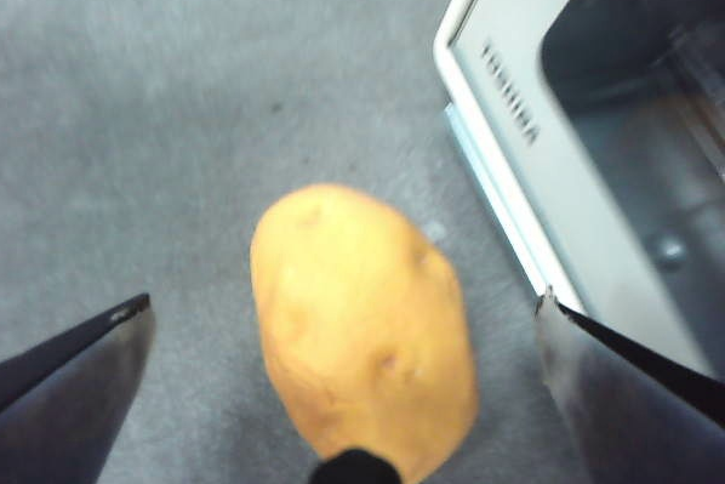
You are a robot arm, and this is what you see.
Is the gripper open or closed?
it's open
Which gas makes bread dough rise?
carbon dioxide
Is the oven at (520, 72) less than 60 millimetres away from the gripper tips or not? True or false?
False.
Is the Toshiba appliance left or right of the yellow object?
right
The gripper needs to line up with the potato at (363, 328); what side-to-side move does that take, in mm? Positive means right.
4
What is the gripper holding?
nothing yet
